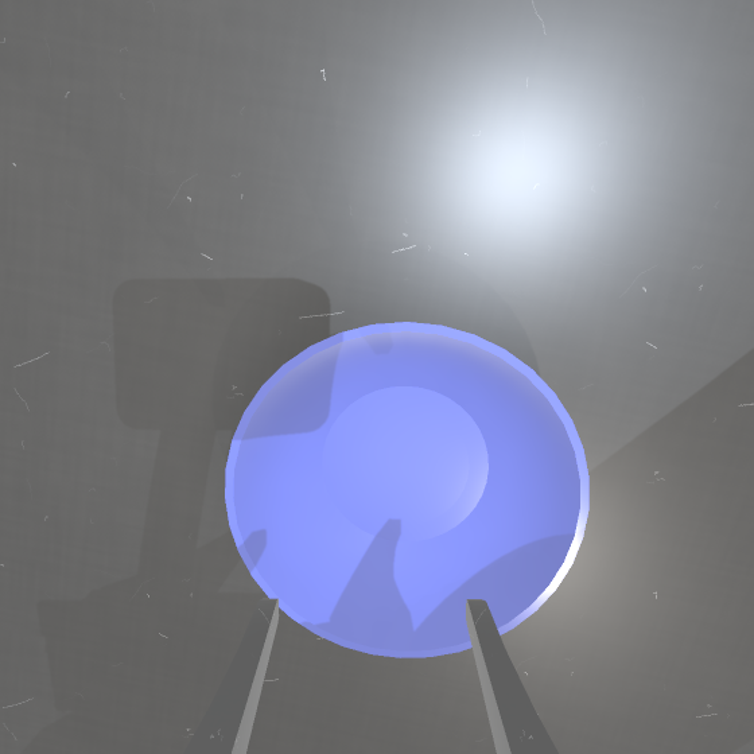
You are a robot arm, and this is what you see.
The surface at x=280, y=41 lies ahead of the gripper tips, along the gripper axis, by 9.6 centimeters.
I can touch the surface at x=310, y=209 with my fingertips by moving 2.3 centimeters left, 10.0 centimeters up and 9.6 centimeters forward.
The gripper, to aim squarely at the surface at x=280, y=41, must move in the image up.
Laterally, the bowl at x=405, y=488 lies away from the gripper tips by 1.3 centimeters right.
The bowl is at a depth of 22.5 centimeters.
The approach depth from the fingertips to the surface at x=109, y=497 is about 10.3 centimeters.
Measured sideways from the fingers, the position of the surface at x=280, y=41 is 3.2 centimeters left.
